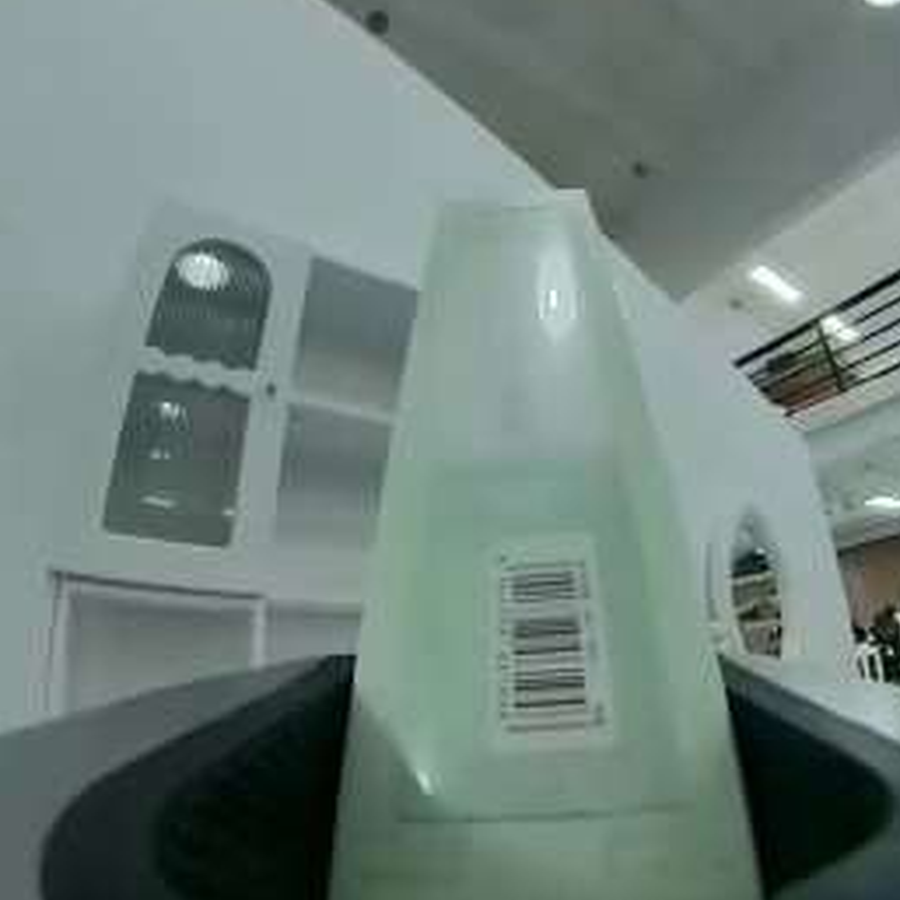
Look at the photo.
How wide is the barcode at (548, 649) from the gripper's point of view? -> Approximately 2.0cm
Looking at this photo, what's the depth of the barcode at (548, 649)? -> Approximately 9.2cm
